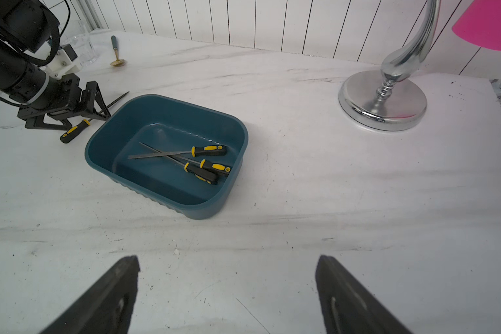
Operator: From the jaws, how far left or right is the chrome stand @ (387, 109)? Tell me briefly.
Robot: Close to 29.2 cm right.
Operator: left/right distance from the fingertips to the dark teal storage box @ (171, 124)
Tell me briefly.
Robot: Close to 11.6 cm left.
Operator: What is the projected distance from the fingertips to the dark teal storage box @ (171, 124) along the approach direction? Tell me briefly.
Robot: The dark teal storage box @ (171, 124): 34.3 cm.
Operator: Would the chrome stand @ (387, 109) remain out ahead of the end effector after it moves 20 cm forward? Yes or no?
Robot: yes
